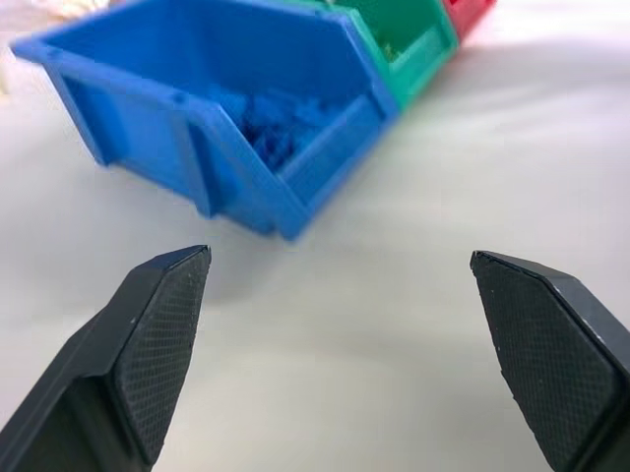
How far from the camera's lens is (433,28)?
291 millimetres

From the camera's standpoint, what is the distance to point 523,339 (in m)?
0.078

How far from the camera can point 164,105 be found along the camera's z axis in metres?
0.171

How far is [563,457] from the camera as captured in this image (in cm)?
6.6

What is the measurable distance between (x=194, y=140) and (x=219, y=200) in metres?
0.040

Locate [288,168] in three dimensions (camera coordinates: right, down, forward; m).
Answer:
(-0.011, -0.032, 0.179)

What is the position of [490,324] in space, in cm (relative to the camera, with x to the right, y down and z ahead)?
(4.3, 2.1, 9.4)

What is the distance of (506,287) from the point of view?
8.6cm

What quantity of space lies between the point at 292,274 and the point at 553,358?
0.139 m

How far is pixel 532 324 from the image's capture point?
0.075 meters

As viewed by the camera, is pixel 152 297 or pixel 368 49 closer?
pixel 152 297

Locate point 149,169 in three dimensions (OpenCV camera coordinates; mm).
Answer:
(-103, -42, 241)

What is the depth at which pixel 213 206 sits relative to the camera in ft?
0.680

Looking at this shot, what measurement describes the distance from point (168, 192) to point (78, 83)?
76 millimetres

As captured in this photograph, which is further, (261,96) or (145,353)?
(261,96)

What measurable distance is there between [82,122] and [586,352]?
10.25 inches

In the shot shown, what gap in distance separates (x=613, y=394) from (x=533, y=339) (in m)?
0.019

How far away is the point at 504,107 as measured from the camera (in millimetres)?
290

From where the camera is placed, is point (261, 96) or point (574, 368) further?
point (261, 96)

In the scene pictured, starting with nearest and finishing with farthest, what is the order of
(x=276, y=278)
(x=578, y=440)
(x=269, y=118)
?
(x=578, y=440), (x=276, y=278), (x=269, y=118)

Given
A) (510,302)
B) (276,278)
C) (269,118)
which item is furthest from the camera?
(269,118)

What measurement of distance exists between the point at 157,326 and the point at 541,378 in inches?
2.79

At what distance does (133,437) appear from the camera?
6.2cm
